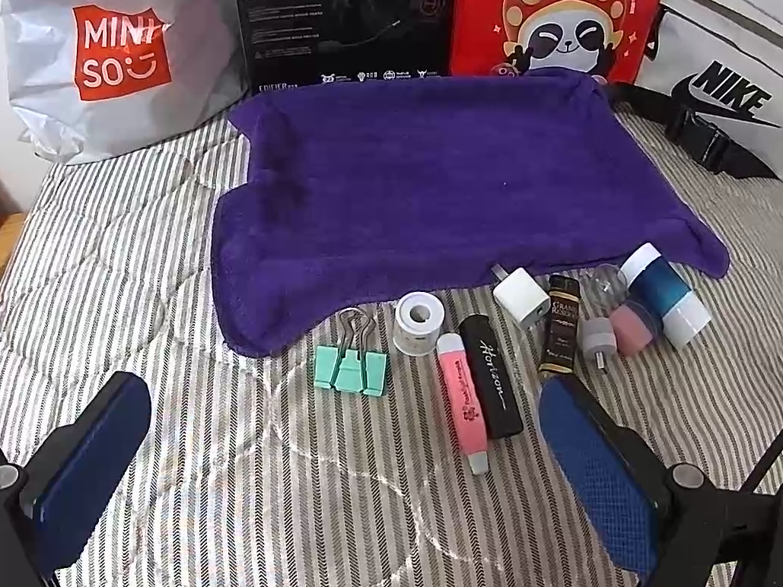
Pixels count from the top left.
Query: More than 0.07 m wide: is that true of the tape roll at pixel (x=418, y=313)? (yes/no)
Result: no
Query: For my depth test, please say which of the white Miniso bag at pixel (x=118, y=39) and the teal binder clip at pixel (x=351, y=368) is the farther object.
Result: white Miniso bag
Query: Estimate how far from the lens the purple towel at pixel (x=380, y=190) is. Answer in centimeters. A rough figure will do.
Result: 37
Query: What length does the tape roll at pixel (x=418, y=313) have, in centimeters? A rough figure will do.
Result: 4
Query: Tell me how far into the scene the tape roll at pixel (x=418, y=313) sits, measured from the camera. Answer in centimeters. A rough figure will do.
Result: 27
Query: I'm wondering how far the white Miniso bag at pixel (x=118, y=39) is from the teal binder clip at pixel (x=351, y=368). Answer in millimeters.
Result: 307
